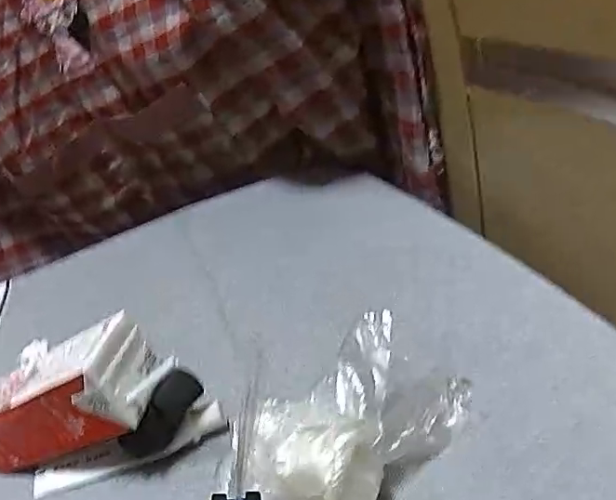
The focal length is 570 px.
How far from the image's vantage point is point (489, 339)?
12.02 inches

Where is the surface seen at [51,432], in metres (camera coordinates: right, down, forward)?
(-0.128, 0.088, 0.255)

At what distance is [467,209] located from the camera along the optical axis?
0.487m

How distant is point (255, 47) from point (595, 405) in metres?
0.398

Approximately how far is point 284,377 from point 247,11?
12.62 inches

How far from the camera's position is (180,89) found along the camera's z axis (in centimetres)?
56.1

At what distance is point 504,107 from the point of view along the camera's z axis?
1.258 ft

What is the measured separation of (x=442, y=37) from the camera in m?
0.426

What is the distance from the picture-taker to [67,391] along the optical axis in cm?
24.1

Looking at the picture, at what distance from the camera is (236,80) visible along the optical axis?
564mm

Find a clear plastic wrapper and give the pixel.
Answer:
(349, 438)

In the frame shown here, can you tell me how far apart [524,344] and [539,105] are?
0.515 feet

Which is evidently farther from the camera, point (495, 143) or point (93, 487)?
point (495, 143)

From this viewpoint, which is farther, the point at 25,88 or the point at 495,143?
the point at 25,88

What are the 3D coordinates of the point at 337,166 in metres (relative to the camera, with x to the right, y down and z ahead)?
(0.033, -0.091, 0.619)

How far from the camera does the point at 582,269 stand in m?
0.347

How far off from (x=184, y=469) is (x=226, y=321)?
0.437 feet

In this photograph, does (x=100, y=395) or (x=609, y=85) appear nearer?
(x=100, y=395)
